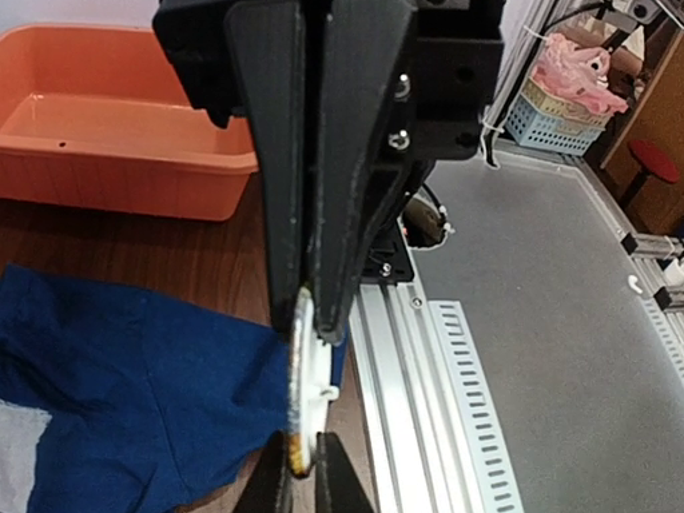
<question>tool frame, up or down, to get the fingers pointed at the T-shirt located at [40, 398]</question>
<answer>Down.</answer>
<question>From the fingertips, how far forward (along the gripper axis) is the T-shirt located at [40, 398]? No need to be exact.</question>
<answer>13 cm.</answer>
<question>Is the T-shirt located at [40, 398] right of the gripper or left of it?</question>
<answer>Left.</answer>
